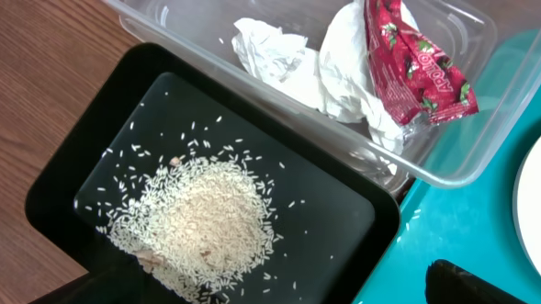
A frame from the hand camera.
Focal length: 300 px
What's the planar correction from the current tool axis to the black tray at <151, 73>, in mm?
Move the gripper 130 mm to the left and 26 mm up.
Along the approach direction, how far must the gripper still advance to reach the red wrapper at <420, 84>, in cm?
14.3 cm ahead.
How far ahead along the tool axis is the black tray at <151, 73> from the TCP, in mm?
I'd say 224 mm.
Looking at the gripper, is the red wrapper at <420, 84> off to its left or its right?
Right, judging by the image.
